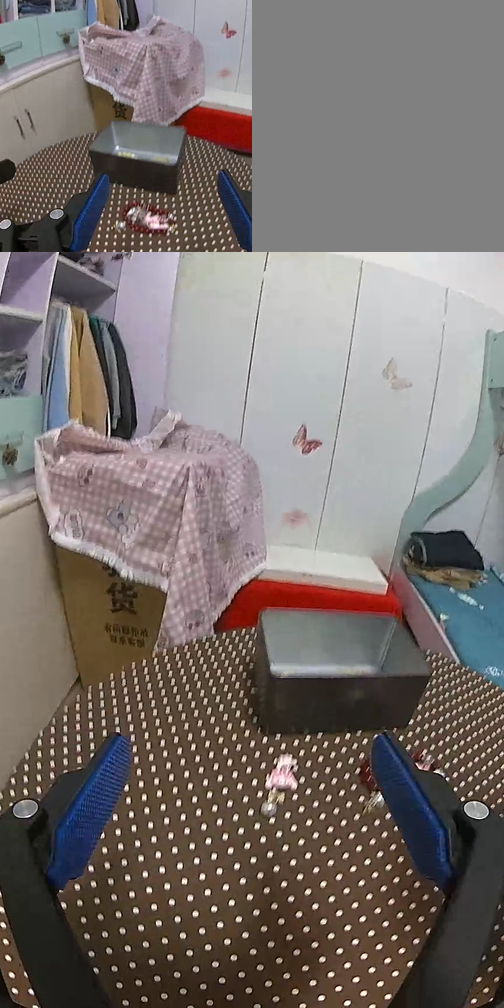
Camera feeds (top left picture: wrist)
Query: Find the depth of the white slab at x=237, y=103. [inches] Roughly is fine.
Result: That's 47 in.
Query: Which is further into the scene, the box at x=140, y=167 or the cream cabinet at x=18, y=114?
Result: The more distant is the cream cabinet.
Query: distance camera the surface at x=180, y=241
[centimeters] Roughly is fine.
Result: 21 cm, roughly.
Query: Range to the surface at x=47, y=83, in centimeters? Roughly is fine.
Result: It's 95 cm away.
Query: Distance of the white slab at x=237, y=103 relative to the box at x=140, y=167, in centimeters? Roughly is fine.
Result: They're about 123 cm apart.
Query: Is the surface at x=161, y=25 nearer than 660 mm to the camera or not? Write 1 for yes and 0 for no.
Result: 0
